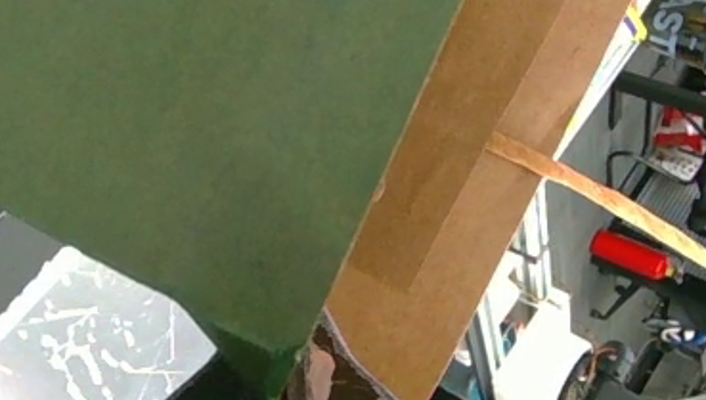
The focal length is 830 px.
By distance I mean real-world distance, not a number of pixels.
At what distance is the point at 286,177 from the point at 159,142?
1.8 cm

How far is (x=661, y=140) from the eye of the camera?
4304mm

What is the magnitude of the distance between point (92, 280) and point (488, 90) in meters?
0.307

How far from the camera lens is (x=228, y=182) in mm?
104

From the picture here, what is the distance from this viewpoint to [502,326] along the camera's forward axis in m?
0.998

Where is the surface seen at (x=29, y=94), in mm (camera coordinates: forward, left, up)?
(110, 44, 14)

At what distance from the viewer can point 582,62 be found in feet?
0.708

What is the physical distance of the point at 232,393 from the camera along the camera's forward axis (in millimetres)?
93

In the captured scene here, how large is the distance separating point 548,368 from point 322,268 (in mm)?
1050

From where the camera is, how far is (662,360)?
14.400ft

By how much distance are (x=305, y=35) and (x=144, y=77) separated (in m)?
0.022

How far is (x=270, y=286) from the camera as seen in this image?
0.339 ft

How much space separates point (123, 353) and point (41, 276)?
9.6 cm

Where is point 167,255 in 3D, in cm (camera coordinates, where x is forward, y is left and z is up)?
(10.6, 2.4, -0.7)

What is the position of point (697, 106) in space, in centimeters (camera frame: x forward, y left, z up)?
(365.5, -147.1, 40.3)

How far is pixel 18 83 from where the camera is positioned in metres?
0.110

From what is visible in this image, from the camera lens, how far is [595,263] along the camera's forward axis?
4.388 metres

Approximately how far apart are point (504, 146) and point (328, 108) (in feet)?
0.393
